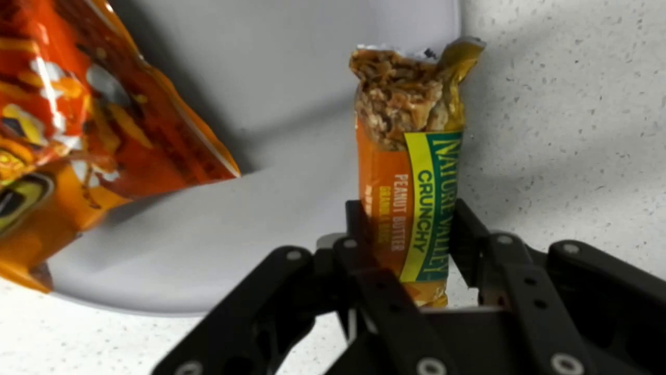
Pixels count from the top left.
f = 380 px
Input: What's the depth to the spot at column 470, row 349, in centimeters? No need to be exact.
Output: It's roughly 8 centimeters from the lens.
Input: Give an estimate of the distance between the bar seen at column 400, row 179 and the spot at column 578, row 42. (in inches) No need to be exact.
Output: It's about 5 inches.
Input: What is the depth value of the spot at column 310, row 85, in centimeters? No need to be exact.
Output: Looks like 18 centimeters.
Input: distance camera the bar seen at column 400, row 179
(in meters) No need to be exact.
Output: I'd estimate 0.15 meters.
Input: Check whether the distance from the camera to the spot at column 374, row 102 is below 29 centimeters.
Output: Yep
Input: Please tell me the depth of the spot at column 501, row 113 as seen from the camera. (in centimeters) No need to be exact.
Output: I'd estimate 20 centimeters.
